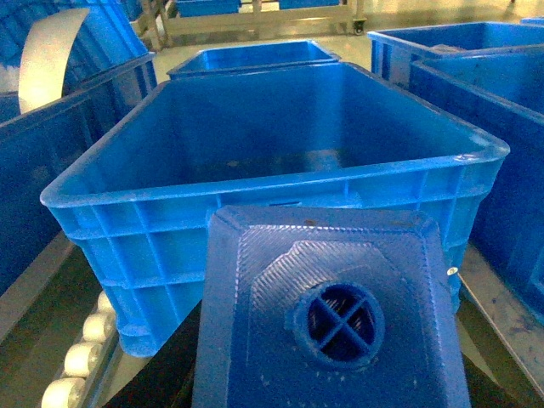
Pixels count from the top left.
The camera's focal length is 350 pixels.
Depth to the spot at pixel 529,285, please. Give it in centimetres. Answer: Estimated at 30.8 cm.
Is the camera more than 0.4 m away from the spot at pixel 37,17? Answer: yes
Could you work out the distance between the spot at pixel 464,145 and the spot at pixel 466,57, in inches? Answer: They're about 14.9 in apart.
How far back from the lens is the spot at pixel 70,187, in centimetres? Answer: I'd say 24.0 cm.
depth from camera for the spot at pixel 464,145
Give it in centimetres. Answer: 26.0 cm or so.
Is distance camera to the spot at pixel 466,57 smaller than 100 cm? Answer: yes
